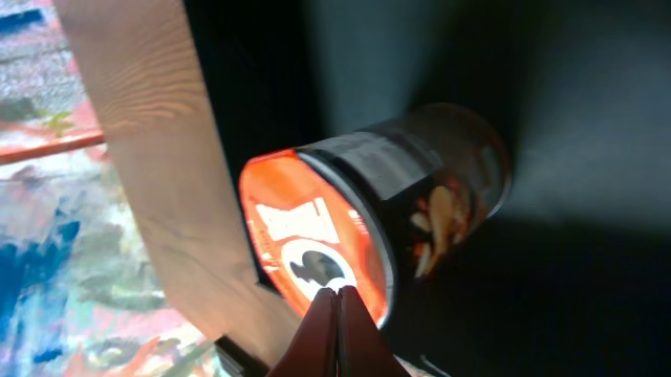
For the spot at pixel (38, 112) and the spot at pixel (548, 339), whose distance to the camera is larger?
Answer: The spot at pixel (38, 112) lies farther out.
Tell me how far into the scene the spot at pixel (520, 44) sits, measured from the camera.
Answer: About 140 mm.
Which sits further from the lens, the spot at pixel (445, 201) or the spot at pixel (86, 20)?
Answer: I'd go with the spot at pixel (86, 20).
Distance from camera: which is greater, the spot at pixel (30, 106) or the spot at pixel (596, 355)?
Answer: I think the spot at pixel (30, 106).
